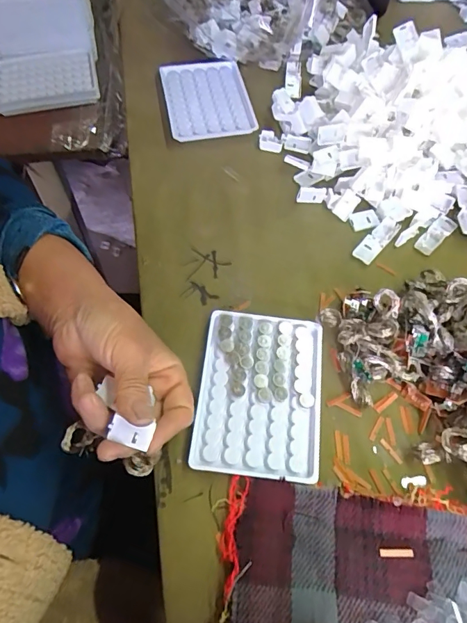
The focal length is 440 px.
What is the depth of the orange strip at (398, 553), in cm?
29.0
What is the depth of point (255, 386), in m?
0.342
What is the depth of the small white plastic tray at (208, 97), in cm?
51.4
